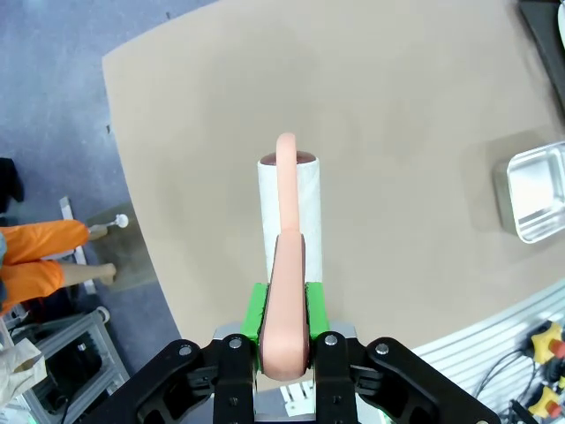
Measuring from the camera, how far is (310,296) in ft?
0.455

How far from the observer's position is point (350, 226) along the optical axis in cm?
43.2

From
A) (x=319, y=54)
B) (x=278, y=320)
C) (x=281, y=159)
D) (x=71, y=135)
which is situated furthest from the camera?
(x=71, y=135)

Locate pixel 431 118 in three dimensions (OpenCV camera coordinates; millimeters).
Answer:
(213, -140, 410)

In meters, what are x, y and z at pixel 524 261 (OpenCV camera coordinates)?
(0.400, 0.072, 0.418)

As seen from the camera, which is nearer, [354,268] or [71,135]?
[354,268]

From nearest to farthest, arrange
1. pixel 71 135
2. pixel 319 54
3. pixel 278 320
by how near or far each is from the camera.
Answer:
1. pixel 278 320
2. pixel 319 54
3. pixel 71 135

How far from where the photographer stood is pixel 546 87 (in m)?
0.388

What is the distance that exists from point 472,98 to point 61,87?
1.837 meters

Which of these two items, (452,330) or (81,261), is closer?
(452,330)

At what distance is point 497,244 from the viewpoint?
419mm

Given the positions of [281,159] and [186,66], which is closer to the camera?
[281,159]

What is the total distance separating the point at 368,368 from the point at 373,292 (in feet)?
1.173

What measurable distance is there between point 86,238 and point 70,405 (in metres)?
0.715

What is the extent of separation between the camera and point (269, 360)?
0.110 m

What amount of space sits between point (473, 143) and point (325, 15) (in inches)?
11.38

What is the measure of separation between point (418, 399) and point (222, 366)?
2.56 inches

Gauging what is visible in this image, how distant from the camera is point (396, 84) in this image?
40.8 centimetres

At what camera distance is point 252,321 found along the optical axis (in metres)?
0.125

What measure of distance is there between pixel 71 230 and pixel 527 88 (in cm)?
142.3

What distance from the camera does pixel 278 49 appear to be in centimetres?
41.4

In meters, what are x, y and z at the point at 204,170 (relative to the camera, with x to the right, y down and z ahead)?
(-0.108, -0.064, 0.437)

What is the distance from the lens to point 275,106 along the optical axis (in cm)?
42.2
